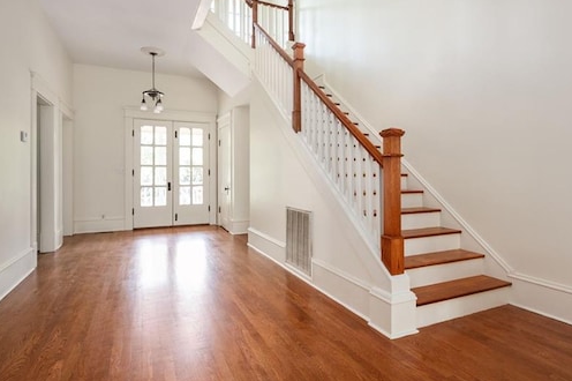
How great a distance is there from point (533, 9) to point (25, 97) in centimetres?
486

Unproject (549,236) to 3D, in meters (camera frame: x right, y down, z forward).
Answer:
(1.99, 0.34, 2.45)

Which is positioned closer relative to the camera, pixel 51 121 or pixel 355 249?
pixel 355 249

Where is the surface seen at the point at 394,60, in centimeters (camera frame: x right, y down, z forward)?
(126, -150, 374)

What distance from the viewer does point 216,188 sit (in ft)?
24.2

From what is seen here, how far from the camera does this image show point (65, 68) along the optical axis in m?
5.66

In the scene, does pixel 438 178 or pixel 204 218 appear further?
pixel 204 218

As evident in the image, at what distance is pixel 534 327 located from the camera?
7.64 feet

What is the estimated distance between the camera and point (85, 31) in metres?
4.82

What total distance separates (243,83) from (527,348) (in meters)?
4.55

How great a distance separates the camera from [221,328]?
8.18 ft

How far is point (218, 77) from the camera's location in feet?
18.1

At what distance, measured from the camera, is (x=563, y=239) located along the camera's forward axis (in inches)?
93.4

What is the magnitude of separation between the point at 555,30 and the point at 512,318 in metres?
2.15

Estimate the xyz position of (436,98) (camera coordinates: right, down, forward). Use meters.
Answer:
(1.52, -0.92, 3.26)

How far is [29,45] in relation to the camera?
3785 mm

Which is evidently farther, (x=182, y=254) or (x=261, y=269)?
(x=182, y=254)

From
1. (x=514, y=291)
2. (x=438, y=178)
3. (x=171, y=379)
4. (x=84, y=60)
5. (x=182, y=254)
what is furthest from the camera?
(x=84, y=60)

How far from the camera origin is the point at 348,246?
283 centimetres

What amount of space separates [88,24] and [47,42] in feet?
1.79

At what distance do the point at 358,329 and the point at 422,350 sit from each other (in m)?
0.46

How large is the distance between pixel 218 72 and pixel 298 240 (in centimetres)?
313

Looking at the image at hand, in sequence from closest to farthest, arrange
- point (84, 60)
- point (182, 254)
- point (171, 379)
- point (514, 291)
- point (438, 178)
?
point (171, 379)
point (514, 291)
point (438, 178)
point (182, 254)
point (84, 60)
